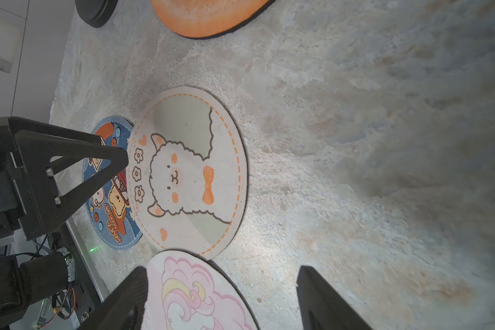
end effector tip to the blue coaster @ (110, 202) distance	28.0 centimeters
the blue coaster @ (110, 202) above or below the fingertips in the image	above
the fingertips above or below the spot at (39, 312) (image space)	above
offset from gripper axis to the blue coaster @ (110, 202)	17.5 centimeters to the left, then 11.3 centimeters down
